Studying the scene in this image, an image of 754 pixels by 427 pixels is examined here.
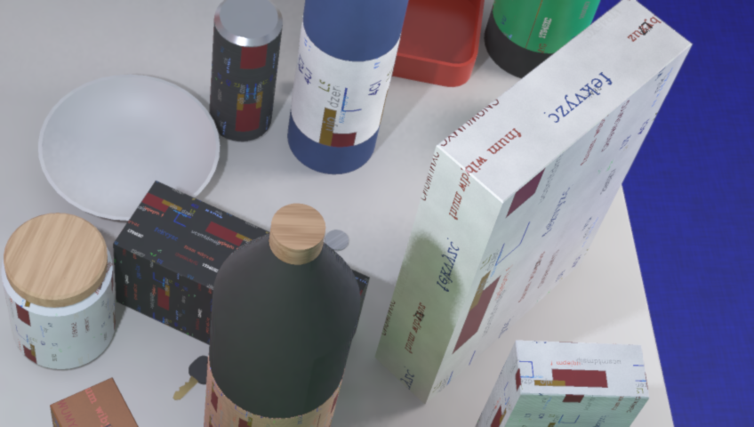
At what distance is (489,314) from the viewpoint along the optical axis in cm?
99.7

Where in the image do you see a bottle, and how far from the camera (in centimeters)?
[280,327], 77.8 centimeters

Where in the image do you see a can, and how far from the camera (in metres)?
(244, 68), 1.067 metres

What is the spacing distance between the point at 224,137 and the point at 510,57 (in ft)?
0.88

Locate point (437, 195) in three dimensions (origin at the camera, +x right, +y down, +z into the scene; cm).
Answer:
(3.8, -1.1, 85.7)

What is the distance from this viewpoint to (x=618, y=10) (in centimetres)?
90.6

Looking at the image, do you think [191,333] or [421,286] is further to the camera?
[191,333]

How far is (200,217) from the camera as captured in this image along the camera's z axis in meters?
1.01

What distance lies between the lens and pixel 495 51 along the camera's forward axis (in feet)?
4.04

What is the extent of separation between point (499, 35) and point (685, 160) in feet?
3.08

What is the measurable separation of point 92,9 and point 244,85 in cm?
20.8

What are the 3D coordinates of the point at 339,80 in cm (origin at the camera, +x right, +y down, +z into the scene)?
(-2.9, -10.1, 104.4)

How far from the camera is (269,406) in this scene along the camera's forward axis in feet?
2.76

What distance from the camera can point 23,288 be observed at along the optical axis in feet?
3.06

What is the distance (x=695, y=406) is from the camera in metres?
1.85

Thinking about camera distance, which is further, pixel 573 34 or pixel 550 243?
pixel 573 34

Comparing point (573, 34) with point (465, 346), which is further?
point (573, 34)

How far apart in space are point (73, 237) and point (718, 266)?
1.25 meters

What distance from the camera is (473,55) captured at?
3.946ft
